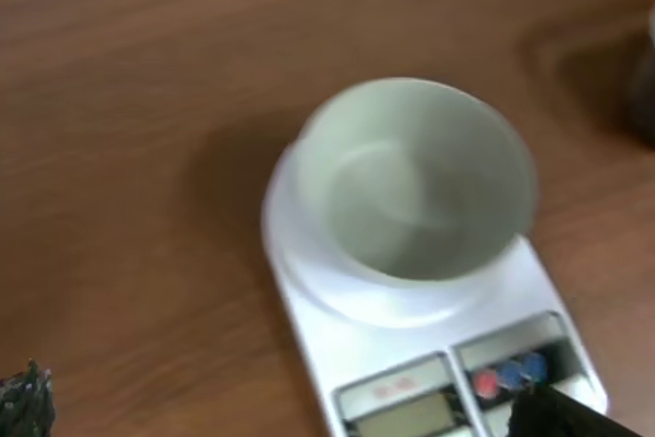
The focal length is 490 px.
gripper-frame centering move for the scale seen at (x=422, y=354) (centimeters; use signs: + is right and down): (+7.4, +11.1)
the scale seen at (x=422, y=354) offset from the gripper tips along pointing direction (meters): 0.148
